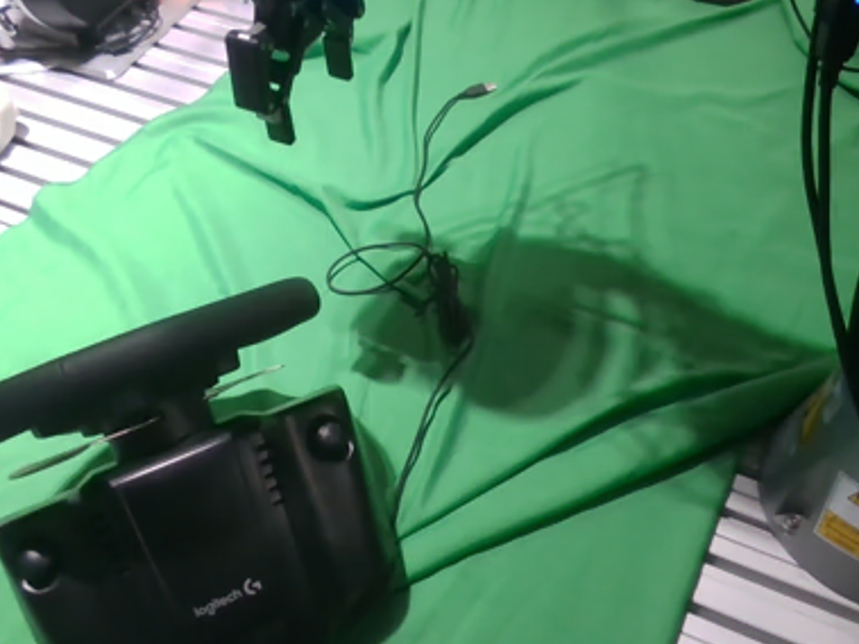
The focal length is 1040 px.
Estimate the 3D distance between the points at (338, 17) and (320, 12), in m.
0.025
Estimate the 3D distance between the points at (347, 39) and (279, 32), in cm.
10.3
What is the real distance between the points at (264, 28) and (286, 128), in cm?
8.5
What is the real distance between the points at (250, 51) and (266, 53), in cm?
1.2
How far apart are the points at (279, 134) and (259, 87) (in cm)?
5.7
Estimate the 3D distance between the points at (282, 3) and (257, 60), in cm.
4.3
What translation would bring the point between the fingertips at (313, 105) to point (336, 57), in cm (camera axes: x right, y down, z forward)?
1.7, -4.1, 1.2
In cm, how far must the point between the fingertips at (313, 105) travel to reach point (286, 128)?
5.2
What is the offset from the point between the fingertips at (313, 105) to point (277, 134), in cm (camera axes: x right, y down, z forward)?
-2.2, 3.2, -4.3
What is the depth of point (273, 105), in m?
0.764
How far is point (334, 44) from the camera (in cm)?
84.3
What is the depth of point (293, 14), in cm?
75.4
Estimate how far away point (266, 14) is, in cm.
74.1
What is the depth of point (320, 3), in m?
0.773
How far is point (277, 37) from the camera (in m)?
0.748
